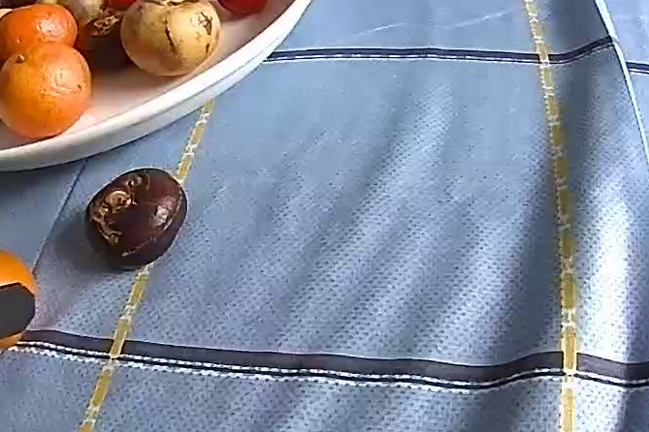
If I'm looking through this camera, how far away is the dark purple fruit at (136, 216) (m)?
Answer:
Depth: 0.217 m.
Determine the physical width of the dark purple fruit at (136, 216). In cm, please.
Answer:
Just about 3.9 cm.
